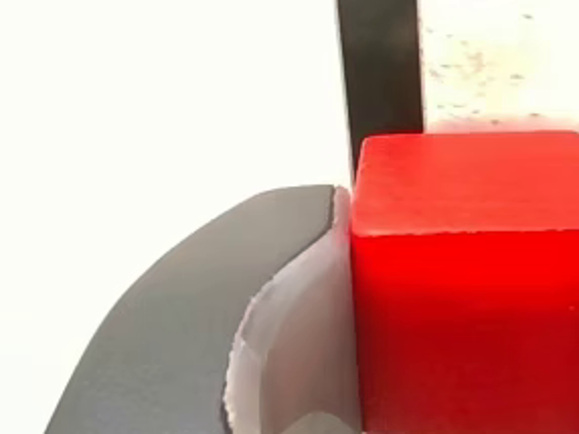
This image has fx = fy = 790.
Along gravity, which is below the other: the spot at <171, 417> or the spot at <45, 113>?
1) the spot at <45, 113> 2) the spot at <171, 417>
1
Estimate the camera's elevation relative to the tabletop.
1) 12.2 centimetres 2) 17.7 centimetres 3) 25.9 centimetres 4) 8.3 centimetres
2
